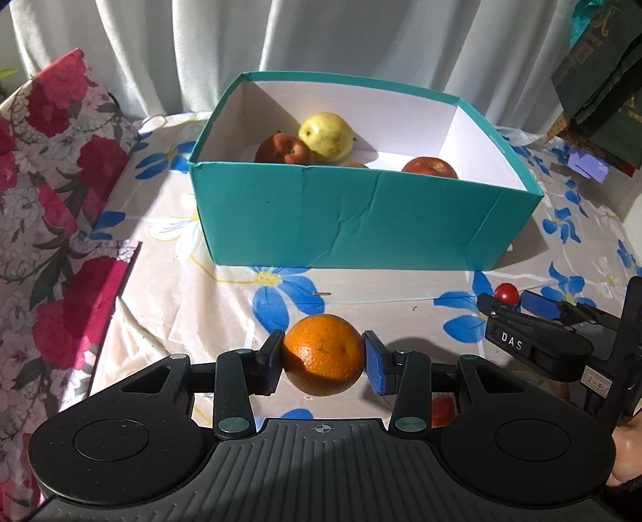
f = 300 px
- nearest pick (the spot at pixel (x=478, y=235), the spot at pixel (x=331, y=333)): The spot at pixel (x=331, y=333).
- lens-to-spot at pixel (x=217, y=449) distance: 53 millimetres.
- depth to the spot at pixel (x=465, y=272): 283 millimetres.
- greater camera distance (the spot at pixel (x=239, y=335), the spot at pixel (x=439, y=44)): The spot at pixel (x=439, y=44).
- true distance the spot at pixel (x=239, y=335) to the spot at pixel (x=217, y=449): 176 millimetres.
